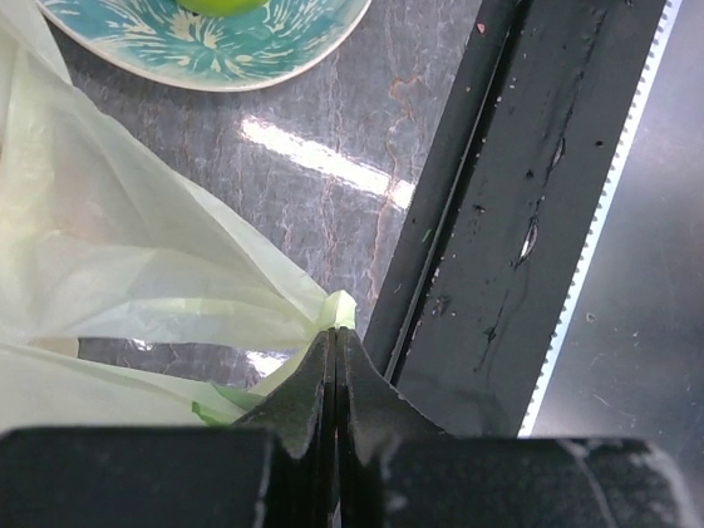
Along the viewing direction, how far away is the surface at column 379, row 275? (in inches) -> approximately 13.4 in
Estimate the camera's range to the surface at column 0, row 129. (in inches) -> approximately 8.7 in
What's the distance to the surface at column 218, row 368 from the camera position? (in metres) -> approximately 0.308 m
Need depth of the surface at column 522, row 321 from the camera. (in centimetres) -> approximately 37.8 cm
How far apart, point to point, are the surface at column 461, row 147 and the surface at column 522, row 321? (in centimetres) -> approximately 14.0 cm
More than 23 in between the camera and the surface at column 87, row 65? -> no
